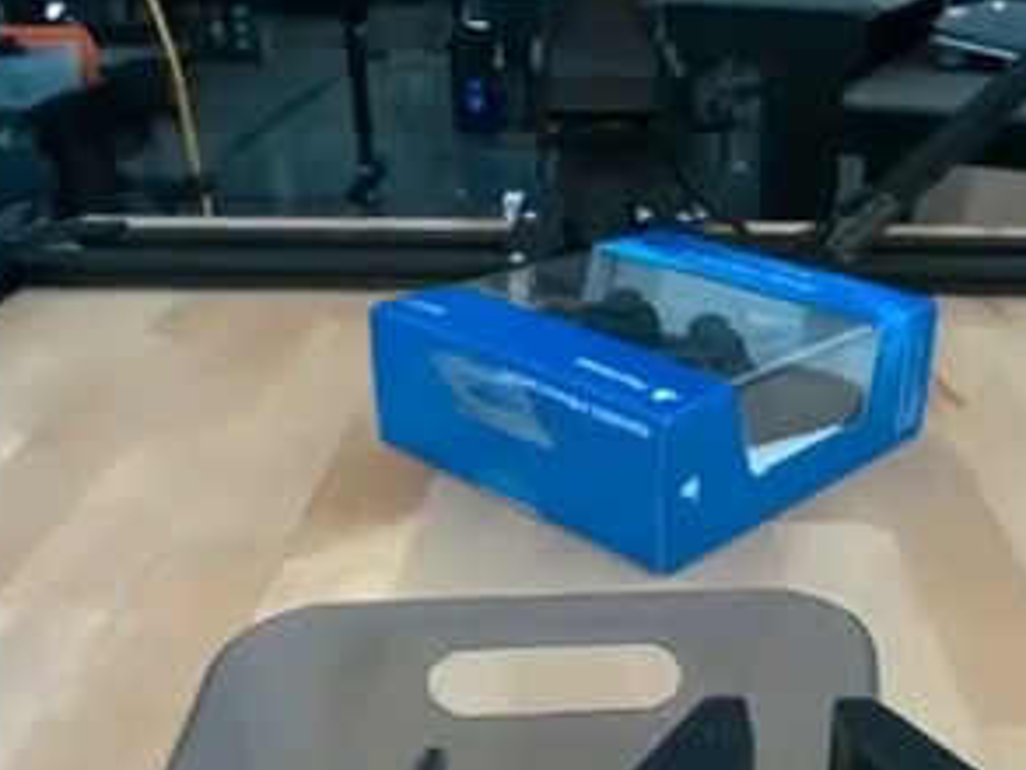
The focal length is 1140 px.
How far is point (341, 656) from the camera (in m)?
0.258
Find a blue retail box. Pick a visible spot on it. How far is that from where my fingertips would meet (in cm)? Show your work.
Where the fingertips would meet: pixel (791, 748), depth ≈ 11.0 cm
Blue retail box: pixel (663, 379), depth ≈ 42.7 cm
Forward = object depth - fingertip depth = 42.7 - 11.0 = 31.7 cm
Right of the fingertips ≈ -1.9 cm
Down from the fingertips ≈ -8.3 cm
Distance = sqrt(forward^2 + right^2 + down^2) = sqrt(31.7^2 + (-1.9)^2 + (-8.3)^2) = 32.8 cm
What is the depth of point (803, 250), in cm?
74.2
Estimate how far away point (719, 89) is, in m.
1.103
